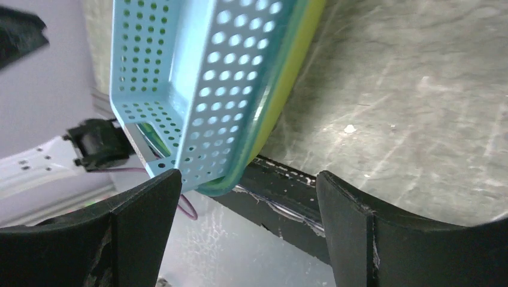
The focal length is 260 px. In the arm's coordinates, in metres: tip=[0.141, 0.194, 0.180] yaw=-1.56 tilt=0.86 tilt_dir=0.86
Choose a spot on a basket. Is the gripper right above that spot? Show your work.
Basket: at (203, 53)
Where the gripper would land: (363, 117)
Error right in the image ≈ -0.065 m
Error up in the image ≈ 0.066 m
Image right, in the arm's axes = (cos(yaw), sin(yaw)) = (cos(-1.56), sin(-1.56)) = (0.011, -1.000)
Image up, in the arm's axes = (-sin(yaw), cos(yaw)) = (1.000, 0.011)
Move = error right × image right + error up × image up = -0.065 × (0.011, -1.000) + 0.066 × (1.000, 0.011) = (0.065, 0.066) m
New position = tip + move = (0.141, 0.194) + (0.065, 0.066) = (0.206, 0.260) m
Distance to move = √(0.065² + 0.066²) = 0.093 m
Lined up (within 0.02 m)? 0.093 ≥ 0.02, so no
